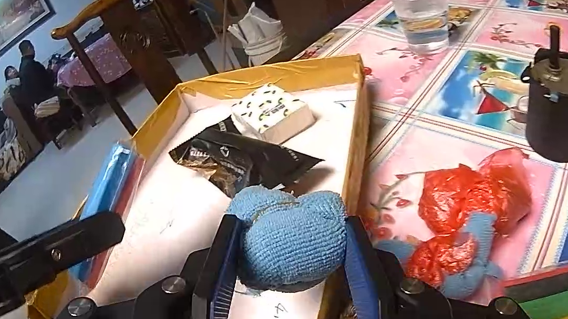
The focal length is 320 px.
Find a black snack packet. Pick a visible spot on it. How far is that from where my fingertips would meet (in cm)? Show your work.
Where the fingertips would meet: pixel (291, 228), depth ≈ 12.9 cm
Black snack packet: pixel (240, 159), depth ≈ 25.4 cm
Forward = object depth − fingertip depth = 25.4 − 12.9 = 12.5 cm
Right of the fingertips ≈ -3.9 cm
Down from the fingertips ≈ -2.0 cm
Distance = √(forward² + right² + down²) = √(12.5² + (-3.9)² + (-2.0)²) = 13.2 cm
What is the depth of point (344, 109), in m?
0.314
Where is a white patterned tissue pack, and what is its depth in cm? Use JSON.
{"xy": [273, 112], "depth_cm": 29.9}
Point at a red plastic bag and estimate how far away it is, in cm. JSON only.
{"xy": [473, 196], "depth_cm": 15.7}
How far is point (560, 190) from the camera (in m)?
0.158
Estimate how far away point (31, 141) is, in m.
3.225
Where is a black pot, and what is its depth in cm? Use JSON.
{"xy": [560, 112], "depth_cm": 15.3}
